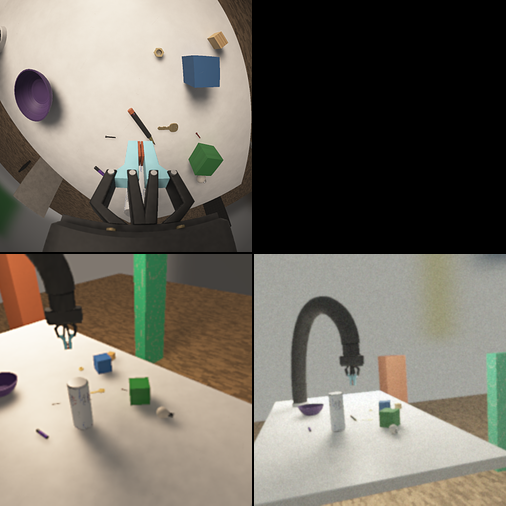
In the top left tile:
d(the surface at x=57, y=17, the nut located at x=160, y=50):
22.7cm.
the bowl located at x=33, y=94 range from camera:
24.1cm.
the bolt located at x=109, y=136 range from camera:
28.1cm.
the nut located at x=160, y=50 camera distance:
18.4cm.
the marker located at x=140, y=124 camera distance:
25.1cm.
